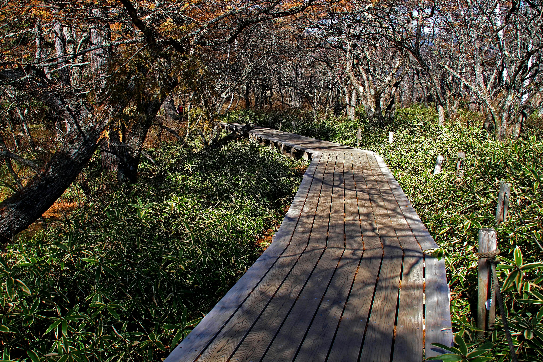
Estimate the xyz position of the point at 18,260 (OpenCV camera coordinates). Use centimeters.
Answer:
(-265, 83, 340)

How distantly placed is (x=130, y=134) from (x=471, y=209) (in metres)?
5.52

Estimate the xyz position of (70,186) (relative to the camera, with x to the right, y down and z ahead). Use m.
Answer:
(-4.53, 0.12, 7.33)

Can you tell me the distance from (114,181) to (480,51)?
36.7ft

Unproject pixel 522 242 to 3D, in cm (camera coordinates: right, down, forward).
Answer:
(244, 60, 316)

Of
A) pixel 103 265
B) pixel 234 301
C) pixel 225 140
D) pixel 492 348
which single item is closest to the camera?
pixel 492 348

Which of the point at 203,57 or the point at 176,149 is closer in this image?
the point at 176,149

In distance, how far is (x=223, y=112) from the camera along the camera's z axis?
18.2 m

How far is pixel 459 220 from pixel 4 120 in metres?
10.6

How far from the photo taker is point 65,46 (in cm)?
711

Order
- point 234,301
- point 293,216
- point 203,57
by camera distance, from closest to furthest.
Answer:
point 234,301
point 293,216
point 203,57

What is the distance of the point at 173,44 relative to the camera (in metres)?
5.32

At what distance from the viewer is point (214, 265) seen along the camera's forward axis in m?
3.66

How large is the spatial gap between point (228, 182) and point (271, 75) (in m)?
18.0

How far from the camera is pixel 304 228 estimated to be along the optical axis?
378 centimetres

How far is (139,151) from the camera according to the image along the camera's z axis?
588cm

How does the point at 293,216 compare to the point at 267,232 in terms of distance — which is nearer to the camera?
the point at 293,216

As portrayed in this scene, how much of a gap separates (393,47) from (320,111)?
10.7 meters

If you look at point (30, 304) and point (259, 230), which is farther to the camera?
point (259, 230)

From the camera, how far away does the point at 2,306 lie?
8.52ft

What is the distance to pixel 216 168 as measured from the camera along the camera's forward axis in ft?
21.8

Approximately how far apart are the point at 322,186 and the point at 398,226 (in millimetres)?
1917

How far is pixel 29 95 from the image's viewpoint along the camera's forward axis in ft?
14.7
